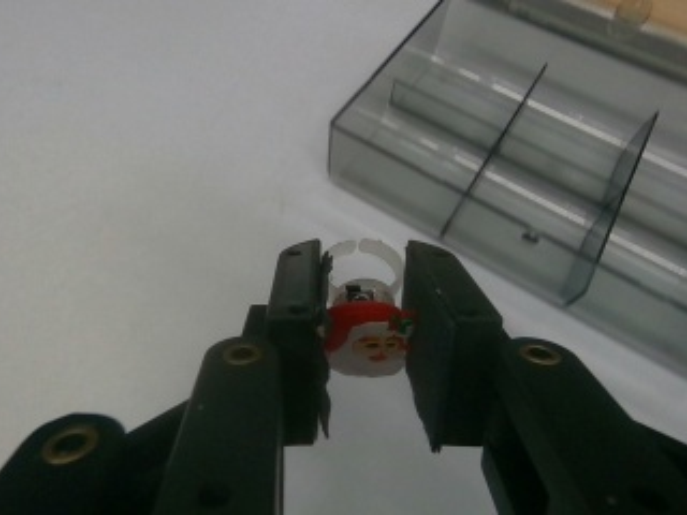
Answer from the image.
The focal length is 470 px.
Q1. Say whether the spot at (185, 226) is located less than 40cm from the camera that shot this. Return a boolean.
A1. True

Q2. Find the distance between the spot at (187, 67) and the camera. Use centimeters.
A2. Around 26.4cm.

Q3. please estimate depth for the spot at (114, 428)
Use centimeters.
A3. It's roughly 5.9cm from the lens.

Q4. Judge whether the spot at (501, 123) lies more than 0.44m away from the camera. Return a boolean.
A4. False

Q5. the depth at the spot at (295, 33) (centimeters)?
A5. Maybe 28.6cm.

